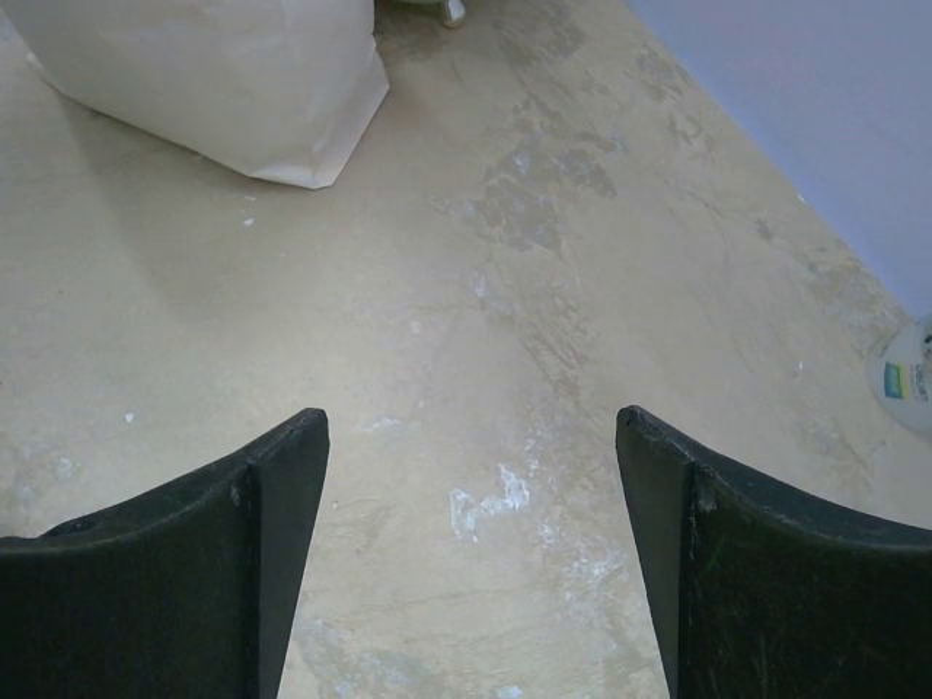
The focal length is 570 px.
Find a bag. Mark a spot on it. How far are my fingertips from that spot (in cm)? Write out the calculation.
Where the fingertips would meet: pixel (471, 417), depth ≈ 15.0 cm
Bag: pixel (219, 72), depth ≈ 33.8 cm
Forward = object depth - fingertip depth = 33.8 - 15.0 = 18.8 cm
Right of the fingertips ≈ -15.2 cm
Down from the fingertips ≈ -18.6 cm
Distance = √(forward² + right² + down²) = √(18.8² + (-15.2)² + (-18.6)²) = 30.5 cm
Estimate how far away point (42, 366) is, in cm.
36.8
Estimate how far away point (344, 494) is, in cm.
37.6
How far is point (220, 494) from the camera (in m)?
0.089
